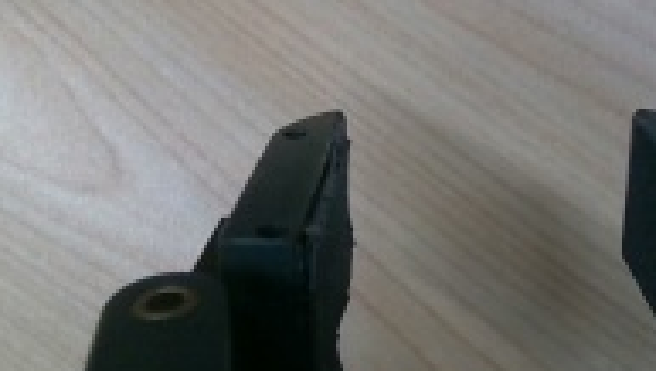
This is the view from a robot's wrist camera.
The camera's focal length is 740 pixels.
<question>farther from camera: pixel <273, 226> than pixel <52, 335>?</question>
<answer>No.</answer>
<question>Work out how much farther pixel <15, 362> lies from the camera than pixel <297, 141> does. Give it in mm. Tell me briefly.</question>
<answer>Something like 49 mm.</answer>
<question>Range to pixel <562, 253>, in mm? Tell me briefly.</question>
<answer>Roughly 123 mm from the viewpoint.</answer>
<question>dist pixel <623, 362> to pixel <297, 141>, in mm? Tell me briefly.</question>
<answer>Estimated: 71 mm.</answer>
